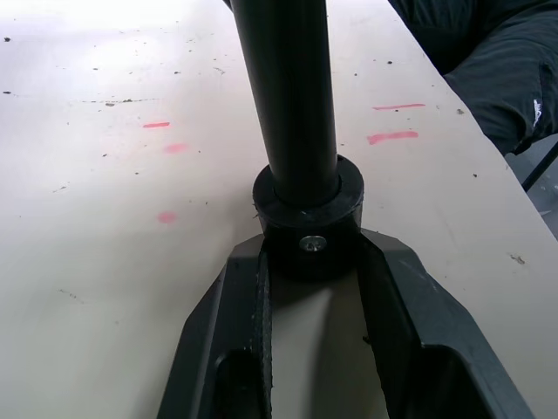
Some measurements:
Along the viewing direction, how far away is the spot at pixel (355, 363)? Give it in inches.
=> Estimated at 3.3 in.
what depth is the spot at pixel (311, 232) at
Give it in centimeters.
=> The spot at pixel (311, 232) sits about 7.9 cm away.
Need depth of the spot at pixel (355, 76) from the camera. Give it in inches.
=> Around 6.7 in.
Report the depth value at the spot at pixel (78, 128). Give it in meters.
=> That's 0.149 m.
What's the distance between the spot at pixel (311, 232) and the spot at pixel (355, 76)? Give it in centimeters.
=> About 12.0 cm, straight-line.
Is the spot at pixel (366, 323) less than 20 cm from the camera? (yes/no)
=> Yes.
